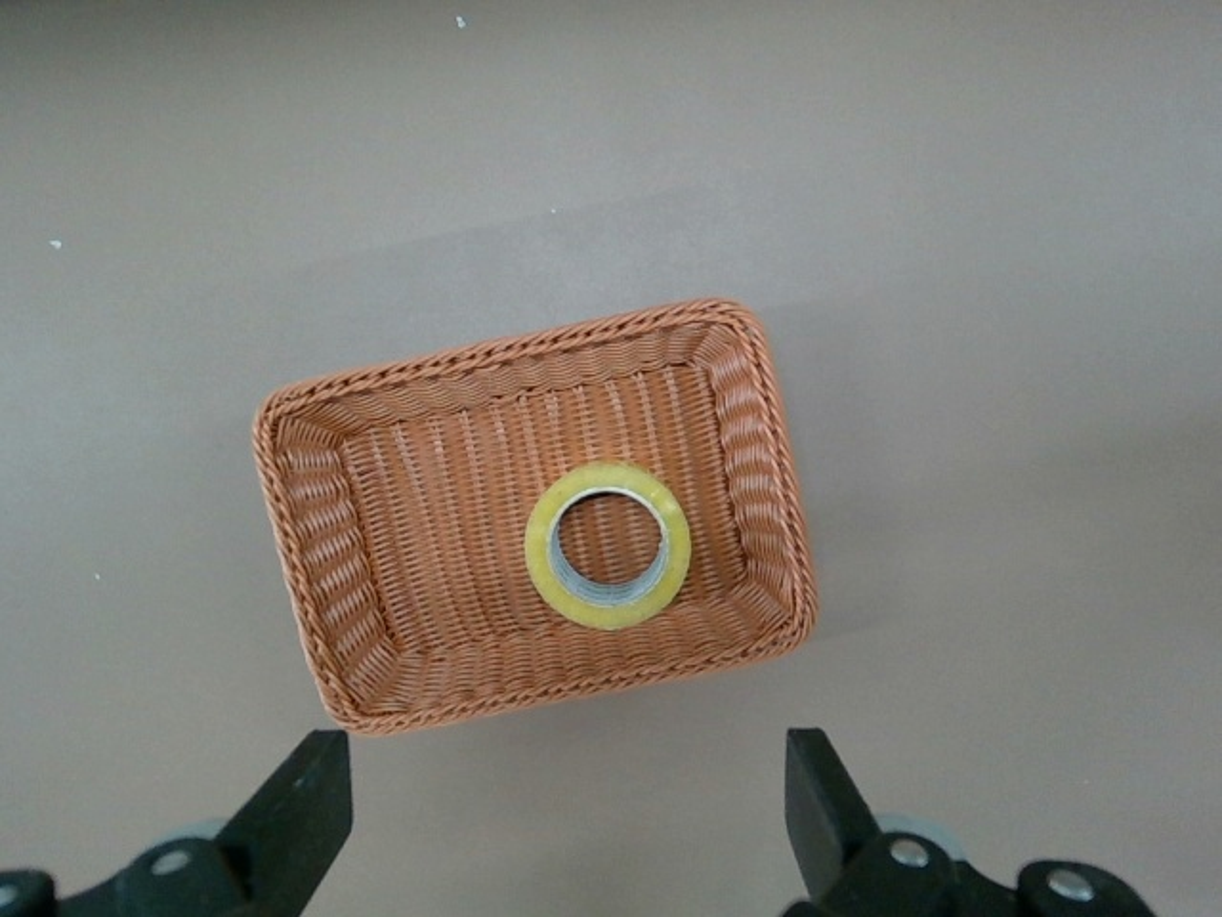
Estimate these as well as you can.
Tell me how wide the basket at pixel (306, 554) is.
24.0 cm
How long is the basket at pixel (306, 554), measured along its longest visible side?
34.0 cm
What's the distance to the basket at pixel (306, 554) from the camera position?
49.3 cm
